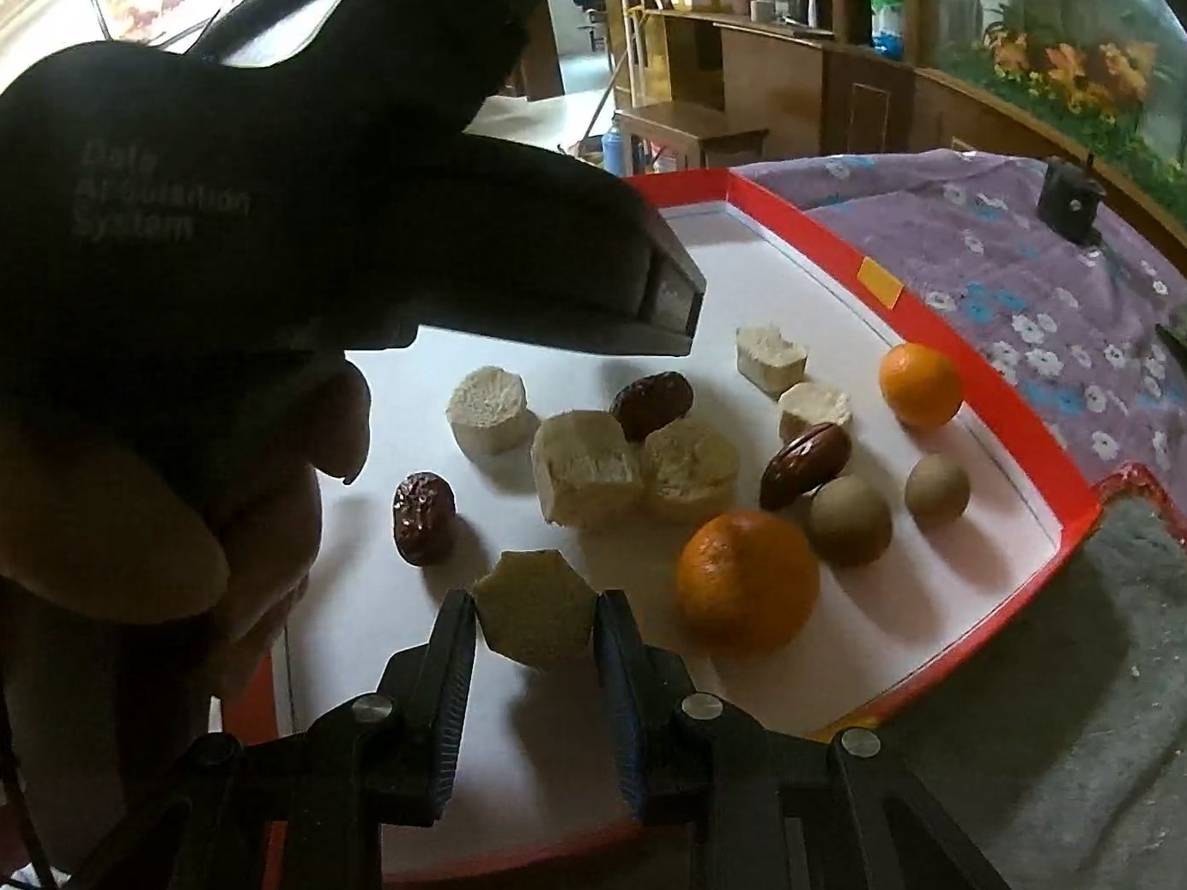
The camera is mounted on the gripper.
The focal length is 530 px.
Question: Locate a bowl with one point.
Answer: I can't see the bowl here.

Question: Do you know how wide the dark date at column 424, row 518 is (centimeters)?
Answer: Approx. 1.9 centimeters

